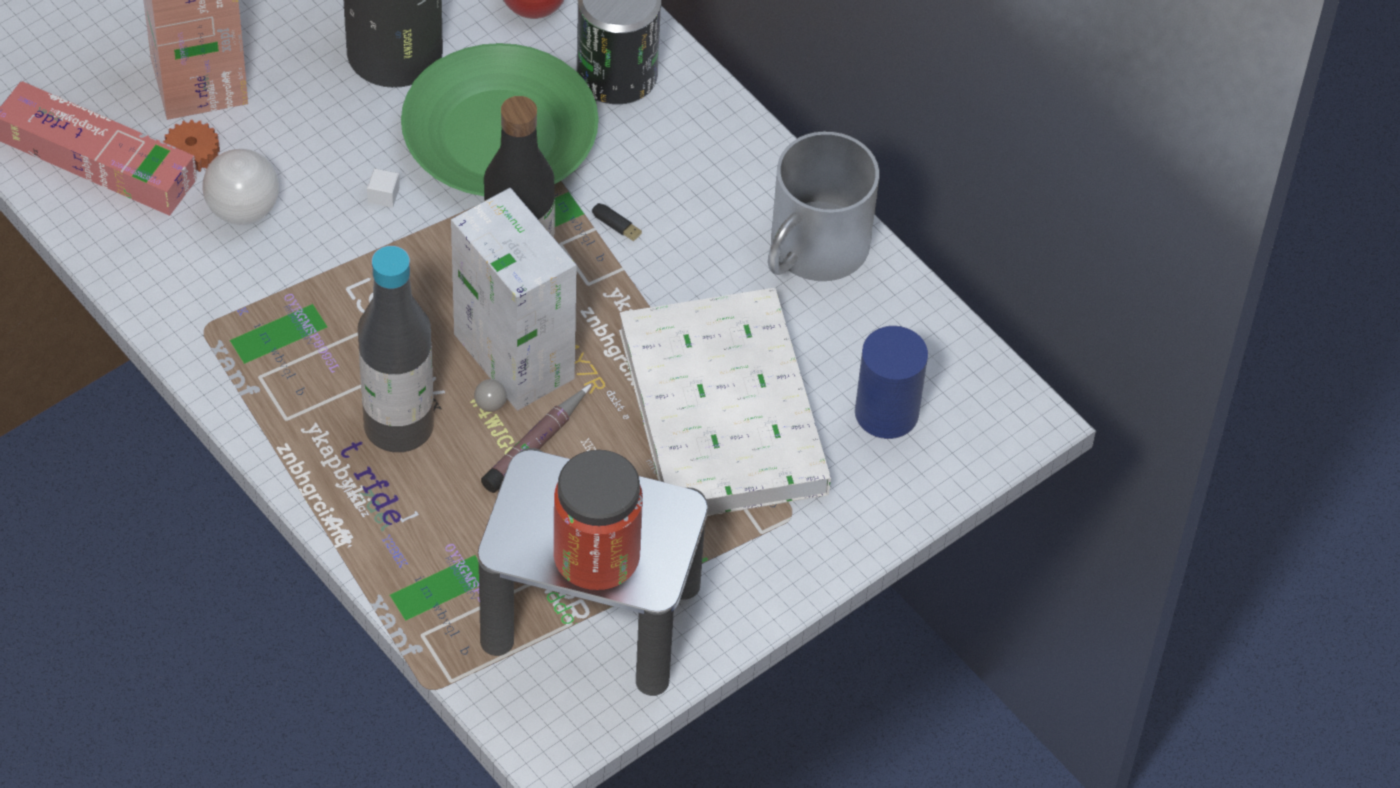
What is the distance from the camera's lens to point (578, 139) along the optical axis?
336.3cm

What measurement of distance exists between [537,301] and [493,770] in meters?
0.387

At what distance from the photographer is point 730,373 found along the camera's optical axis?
10.534ft

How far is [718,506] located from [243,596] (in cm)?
106.6

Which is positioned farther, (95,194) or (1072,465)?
(1072,465)

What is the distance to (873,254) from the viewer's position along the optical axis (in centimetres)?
332.4

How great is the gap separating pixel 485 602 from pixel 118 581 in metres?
1.171

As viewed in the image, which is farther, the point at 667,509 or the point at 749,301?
the point at 749,301

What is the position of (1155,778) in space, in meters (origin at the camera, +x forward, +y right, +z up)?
(3.997, 0.483, -0.408)

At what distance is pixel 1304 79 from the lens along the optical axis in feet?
9.769

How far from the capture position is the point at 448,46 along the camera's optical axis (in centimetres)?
344.1

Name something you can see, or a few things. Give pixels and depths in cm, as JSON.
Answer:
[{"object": "plug", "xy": [616, 221], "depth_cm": 332.1}, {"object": "book", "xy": [725, 401], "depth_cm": 319.4}]

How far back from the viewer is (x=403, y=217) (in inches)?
131.01

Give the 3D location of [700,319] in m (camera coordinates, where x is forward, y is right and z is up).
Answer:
(3.242, 0.000, 0.064)

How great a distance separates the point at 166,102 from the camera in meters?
3.359

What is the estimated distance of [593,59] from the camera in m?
3.362

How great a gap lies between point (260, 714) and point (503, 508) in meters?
1.073

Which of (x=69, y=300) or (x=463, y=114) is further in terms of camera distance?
(x=69, y=300)
